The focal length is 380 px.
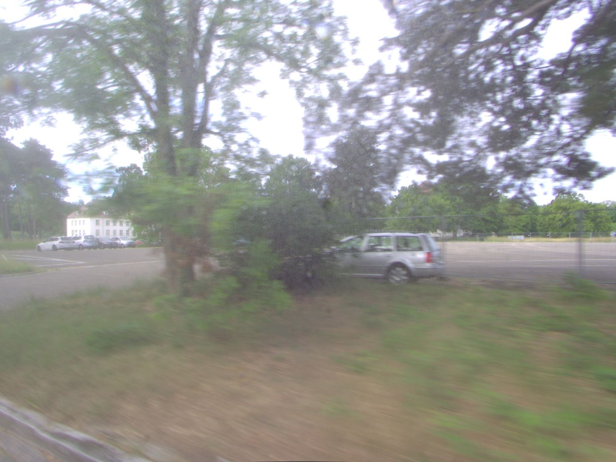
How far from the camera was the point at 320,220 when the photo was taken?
7.81 meters

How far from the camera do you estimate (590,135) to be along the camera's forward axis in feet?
27.1

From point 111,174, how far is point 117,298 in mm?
4857

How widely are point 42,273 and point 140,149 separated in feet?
46.4

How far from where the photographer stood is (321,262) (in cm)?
803

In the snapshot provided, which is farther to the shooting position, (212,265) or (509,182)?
(509,182)

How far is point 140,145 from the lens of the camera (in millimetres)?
3912

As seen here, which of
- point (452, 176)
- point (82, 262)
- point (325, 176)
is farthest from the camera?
point (82, 262)

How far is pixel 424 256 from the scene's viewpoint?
9899 millimetres

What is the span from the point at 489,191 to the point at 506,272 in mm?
5291

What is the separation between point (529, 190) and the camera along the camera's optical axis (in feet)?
38.2

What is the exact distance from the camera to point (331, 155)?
7.18 meters

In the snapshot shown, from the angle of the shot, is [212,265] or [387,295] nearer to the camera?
[212,265]

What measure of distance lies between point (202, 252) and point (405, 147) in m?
4.89

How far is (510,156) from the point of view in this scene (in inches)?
451

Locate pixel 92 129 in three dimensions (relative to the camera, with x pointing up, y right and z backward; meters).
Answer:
(0.98, -2.16, -3.75)

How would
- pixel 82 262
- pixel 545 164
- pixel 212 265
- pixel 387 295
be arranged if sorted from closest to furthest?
pixel 212 265
pixel 387 295
pixel 545 164
pixel 82 262

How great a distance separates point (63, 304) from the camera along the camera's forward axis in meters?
6.81

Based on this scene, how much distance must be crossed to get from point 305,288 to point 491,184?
20.9 feet

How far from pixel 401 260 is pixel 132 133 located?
25.3 feet

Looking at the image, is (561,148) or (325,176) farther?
(561,148)

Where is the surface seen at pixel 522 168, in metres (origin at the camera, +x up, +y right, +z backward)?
(1.60, 5.71, -10.27)

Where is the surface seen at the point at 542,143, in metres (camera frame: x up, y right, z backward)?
(2.26, 6.31, -10.42)
